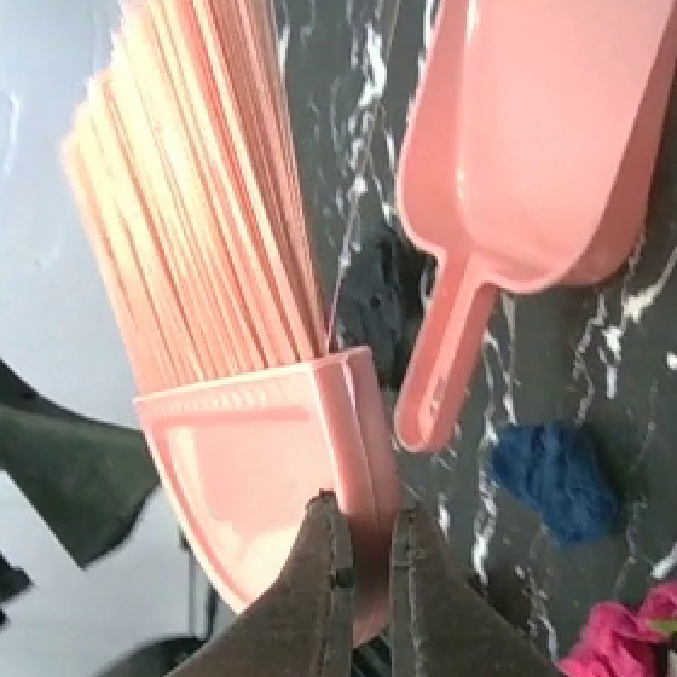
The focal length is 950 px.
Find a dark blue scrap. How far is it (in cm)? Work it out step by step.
Pixel: (545, 465)
Edge pixels: (510, 426), (612, 529)
Apparent span = √((612 − 510)² + (529 − 426)²) = 145 px
Actual span ≈ 5.8 cm
Distance = focal length × actual span ÷ apparent span = 950 × 5.8 ÷ 145 = 38.0 cm
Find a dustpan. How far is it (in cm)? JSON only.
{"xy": [550, 66], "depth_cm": 36.9}
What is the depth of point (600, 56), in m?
0.343
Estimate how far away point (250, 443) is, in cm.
16.1
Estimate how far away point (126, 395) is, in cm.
79.3
